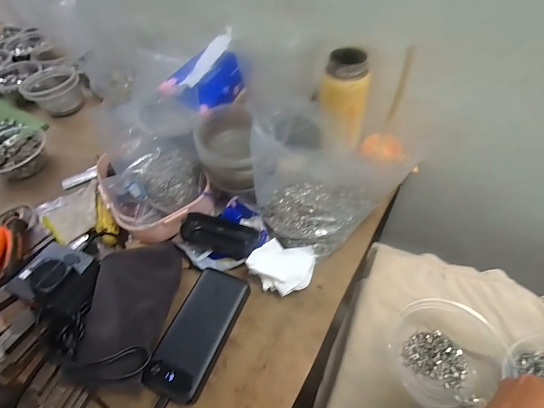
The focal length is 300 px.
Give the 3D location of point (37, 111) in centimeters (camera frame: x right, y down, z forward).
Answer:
(-56.2, -22.2, 76.3)

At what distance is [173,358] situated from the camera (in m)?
0.362

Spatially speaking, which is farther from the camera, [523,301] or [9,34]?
[9,34]

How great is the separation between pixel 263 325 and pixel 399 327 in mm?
190

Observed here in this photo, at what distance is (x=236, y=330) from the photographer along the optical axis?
402 millimetres

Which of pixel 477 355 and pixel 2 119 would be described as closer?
pixel 477 355

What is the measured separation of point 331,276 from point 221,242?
0.561 ft

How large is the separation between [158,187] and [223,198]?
0.364 feet

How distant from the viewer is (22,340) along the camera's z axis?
0.396 metres

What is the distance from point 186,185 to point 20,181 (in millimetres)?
392

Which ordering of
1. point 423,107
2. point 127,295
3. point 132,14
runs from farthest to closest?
point 132,14
point 423,107
point 127,295

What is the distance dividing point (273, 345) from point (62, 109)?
28.30 inches

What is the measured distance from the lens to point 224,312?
396 millimetres

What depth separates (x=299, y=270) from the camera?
40.8 cm

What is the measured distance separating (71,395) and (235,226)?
0.283 m

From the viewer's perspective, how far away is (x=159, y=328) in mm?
393

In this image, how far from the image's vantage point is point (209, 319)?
0.385m

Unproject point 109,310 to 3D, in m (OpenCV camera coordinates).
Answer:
(-0.198, 0.131, 0.378)

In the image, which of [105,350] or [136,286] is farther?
[136,286]

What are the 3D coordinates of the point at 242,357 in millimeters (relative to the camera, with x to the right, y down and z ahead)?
(-36, 195, 380)

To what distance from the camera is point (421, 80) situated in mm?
468

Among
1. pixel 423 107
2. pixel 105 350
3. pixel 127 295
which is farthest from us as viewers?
pixel 423 107

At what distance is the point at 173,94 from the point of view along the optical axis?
47.4cm
